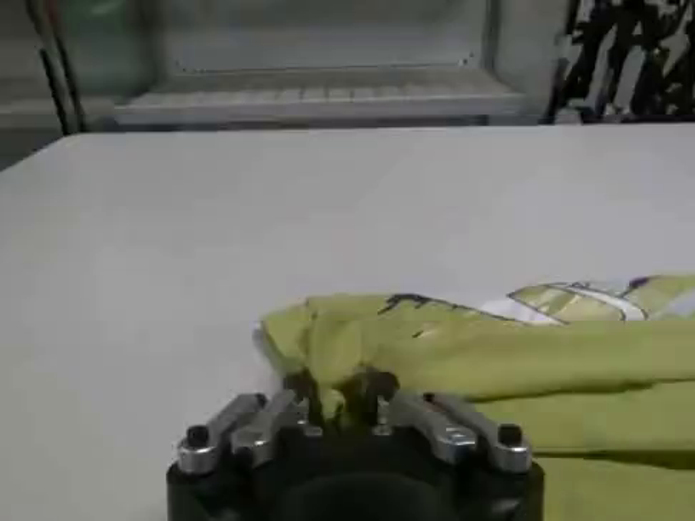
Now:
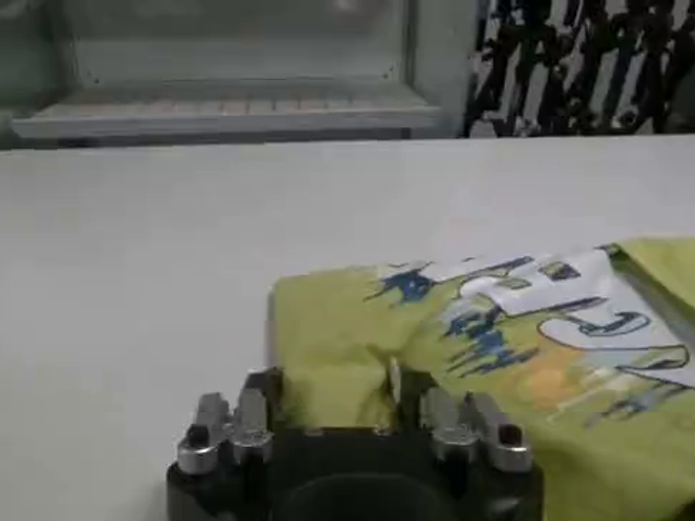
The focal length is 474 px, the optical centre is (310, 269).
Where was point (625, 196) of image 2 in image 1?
out of view
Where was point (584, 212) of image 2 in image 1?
[672, 199]
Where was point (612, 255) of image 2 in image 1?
moved
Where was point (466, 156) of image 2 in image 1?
[549, 142]
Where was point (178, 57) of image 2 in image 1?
[260, 47]
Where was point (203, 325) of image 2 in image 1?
[297, 285]
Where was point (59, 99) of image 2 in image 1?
[152, 87]
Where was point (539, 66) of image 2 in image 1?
[636, 49]
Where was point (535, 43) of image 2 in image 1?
[633, 24]
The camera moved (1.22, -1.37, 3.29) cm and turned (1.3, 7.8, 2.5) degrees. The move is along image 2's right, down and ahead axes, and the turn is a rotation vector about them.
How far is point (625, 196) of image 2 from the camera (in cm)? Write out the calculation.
Match in image 1: out of view, so can't triangulate
Depth ≈ 43.8 cm
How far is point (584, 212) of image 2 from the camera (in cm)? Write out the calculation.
Match in image 1: (672, 199)
Lens distortion: small
With the camera's turn undone = (672, 199) rotated by (-1.3, -7.8, -2.5) degrees = (575, 203)
Parallax in x = 575 - 584 = -9 px, too small to triangulate
Depth ≈ 40.7 cm
